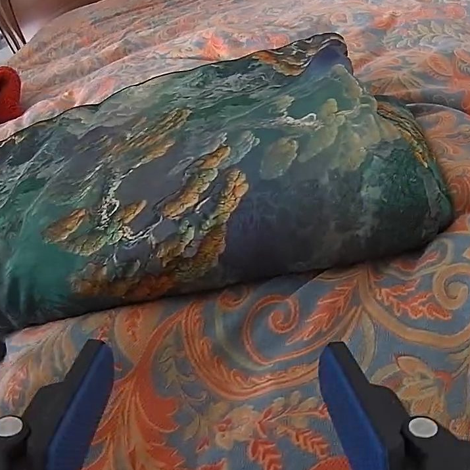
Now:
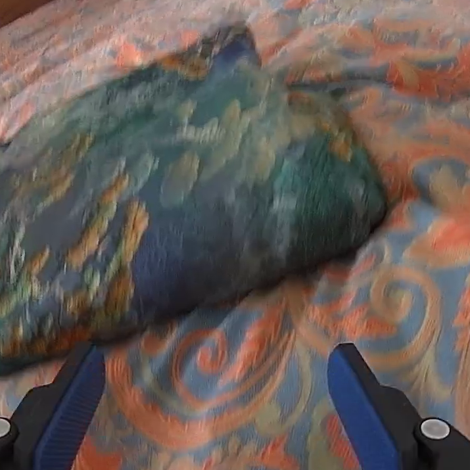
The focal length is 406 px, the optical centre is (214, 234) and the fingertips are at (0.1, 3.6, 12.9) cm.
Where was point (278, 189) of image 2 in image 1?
[366, 180]
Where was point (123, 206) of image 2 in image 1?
[224, 173]
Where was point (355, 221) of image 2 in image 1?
[428, 219]
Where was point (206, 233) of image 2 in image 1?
[298, 207]
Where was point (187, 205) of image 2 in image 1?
[284, 180]
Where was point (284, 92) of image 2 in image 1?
[373, 99]
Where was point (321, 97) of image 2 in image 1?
[402, 111]
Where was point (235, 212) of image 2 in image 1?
[326, 193]
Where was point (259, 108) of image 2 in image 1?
[354, 109]
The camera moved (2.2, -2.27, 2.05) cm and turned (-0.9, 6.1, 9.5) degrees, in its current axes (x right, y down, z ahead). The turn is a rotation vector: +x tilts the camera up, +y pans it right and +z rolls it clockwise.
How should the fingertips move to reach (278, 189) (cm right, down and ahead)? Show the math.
In image 1: (366, 180)
Lens distortion: too large to triangulate
Estimated depth ≈ 19.0 cm
Right of the camera = (x - centre x) * depth / focal length = (278 - 214) * 19.0 / 406 = 3.0 cm
Down from the camera = (y - centre y) * depth / focal length = (189 - 234) * 19.0 / 406 = -2.1 cm
Offset = (right, down, depth) - fingertips = (3.0, -2.1, 19.0) - (0.1, 3.6, 12.9) = (2.9, -5.7, 6.1) cm
Would closing now pinch that exact spot? no
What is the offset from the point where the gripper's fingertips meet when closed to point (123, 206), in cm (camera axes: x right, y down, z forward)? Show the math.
In image 1: (224, 173)
Lens distortion: small
Corrected for the turn = (224, 173) rotated by (0.9, -6.1, -9.5) degrees = (170, 169)
Parallax in x = 170 - 123 = 47 px
Pixels from centre = 170 - 214 = -44 px
Depth = (focal length * move right - pixels from centre * move ahead) / parallax = (406 * 2.2 - (-44) * 2.05) / 47 = (893.2 - (-90.2)) / 47 = 983.4 / 47 = 20.9 cm
Right of the camera = (x - centre x) * depth / focal length = (123 - 214) * 20.9 / 406 = -4.7 cm
Down from the camera = (y - centre y) * depth / focal length = (206 - 234) * 20.9 / 406 = -1.4 cm
Offset = (right, down, depth) - fingertips = (-4.7, -1.4, 20.9) - (0.1, 3.6, 12.9) = (-4.8, -5.0, 8.0) cm
Would closing now pinch that exact spot? no
